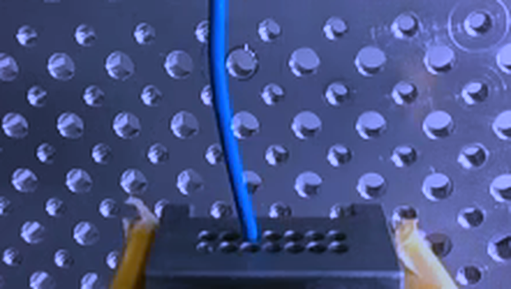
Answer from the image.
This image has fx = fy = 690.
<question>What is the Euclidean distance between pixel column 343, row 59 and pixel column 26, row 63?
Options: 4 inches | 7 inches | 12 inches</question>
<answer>4 inches</answer>
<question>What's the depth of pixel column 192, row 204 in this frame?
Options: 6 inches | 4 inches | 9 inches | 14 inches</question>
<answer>9 inches</answer>
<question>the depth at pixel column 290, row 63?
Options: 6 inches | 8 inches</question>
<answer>8 inches</answer>
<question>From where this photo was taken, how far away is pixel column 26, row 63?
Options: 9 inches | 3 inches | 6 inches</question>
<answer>9 inches</answer>
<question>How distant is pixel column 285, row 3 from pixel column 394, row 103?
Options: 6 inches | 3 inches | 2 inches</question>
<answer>2 inches</answer>
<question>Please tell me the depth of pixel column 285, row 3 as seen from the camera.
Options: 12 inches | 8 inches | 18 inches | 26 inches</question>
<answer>8 inches</answer>
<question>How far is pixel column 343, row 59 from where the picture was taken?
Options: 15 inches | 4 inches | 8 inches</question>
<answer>8 inches</answer>
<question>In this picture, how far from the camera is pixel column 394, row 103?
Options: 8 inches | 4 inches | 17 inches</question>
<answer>8 inches</answer>
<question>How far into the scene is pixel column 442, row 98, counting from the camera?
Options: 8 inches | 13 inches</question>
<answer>8 inches</answer>
